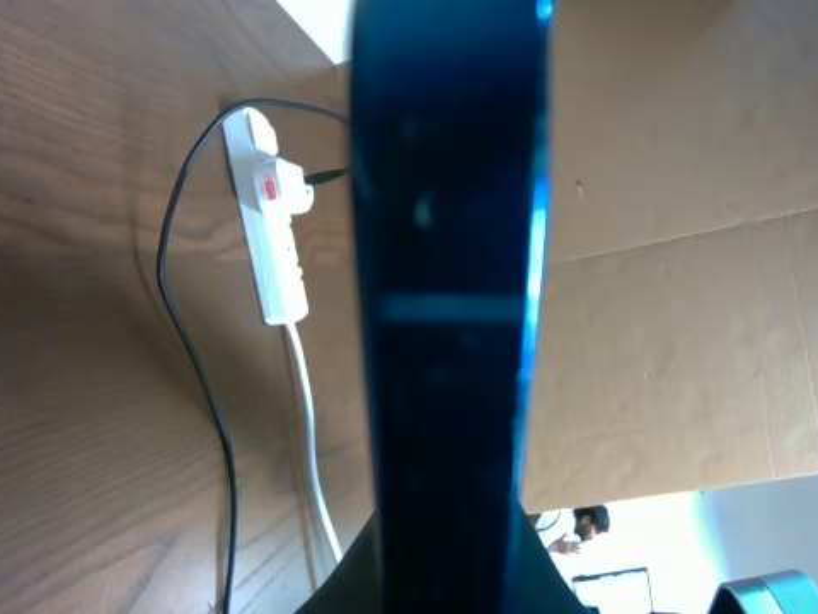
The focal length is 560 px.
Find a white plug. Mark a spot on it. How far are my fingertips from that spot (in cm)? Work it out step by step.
Where the fingertips would meet: pixel (451, 503), depth ≈ 9.5 cm
White plug: pixel (273, 190), depth ≈ 49.7 cm
Forward = object depth - fingertip depth = 49.7 - 9.5 = 40.2 cm
Right of the fingertips ≈ -16.4 cm
Down from the fingertips ≈ -13.9 cm
Straight-line distance = √(forward² + right² + down²) = √(40.2² + (-16.4)² + (-13.9)²) = 45.6 cm
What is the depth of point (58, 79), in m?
0.329
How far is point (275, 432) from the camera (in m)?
0.507
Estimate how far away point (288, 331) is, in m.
0.574
